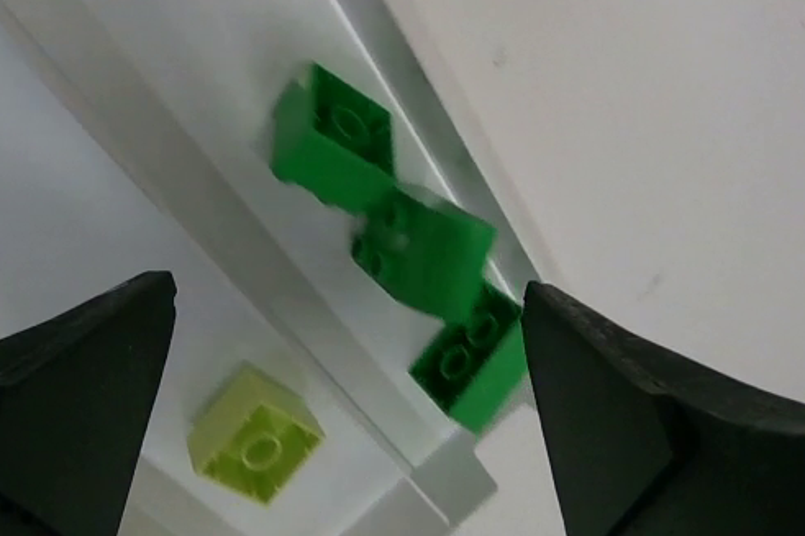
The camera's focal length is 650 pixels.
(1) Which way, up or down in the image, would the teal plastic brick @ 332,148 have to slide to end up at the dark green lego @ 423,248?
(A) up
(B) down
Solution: (B) down
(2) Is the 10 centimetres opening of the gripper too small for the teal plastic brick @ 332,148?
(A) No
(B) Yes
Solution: (A) No
